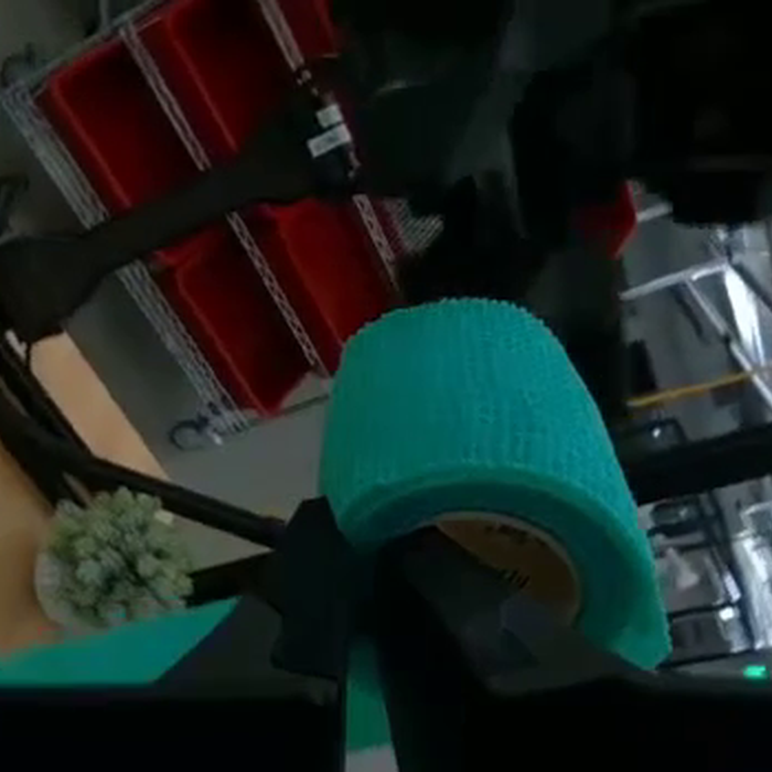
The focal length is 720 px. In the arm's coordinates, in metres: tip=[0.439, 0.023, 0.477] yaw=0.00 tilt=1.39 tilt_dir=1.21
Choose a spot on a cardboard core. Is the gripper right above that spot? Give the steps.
Cardboard core: pixel (532, 559)
Where the gripper would land: (354, 527)
Offset right in the image ~ 0.003 m
Offset up in the image ~ -0.012 m
Image right, in the arm's axes = (cos(yaw), sin(yaw)) = (cos(0.00), sin(0.00)) = (1.000, 0.000)
Image up, in the arm's axes = (-sin(yaw), cos(yaw)) = (0.000, 1.000)
Move = offset right * image right + offset up * image up = 0.003 * (1.000, 0.000) + (-0.012) * (0.000, 1.000) = (0.003, -0.012) m
Target = tip + move = (0.439, 0.023) + (0.003, -0.012) = (0.442, 0.011) m
Length of the move = sqrt(0.003**2 + (-0.012)**2) = 0.012 m
Lined up (within 0.02 m)? 0.012 < 0.02, so yes
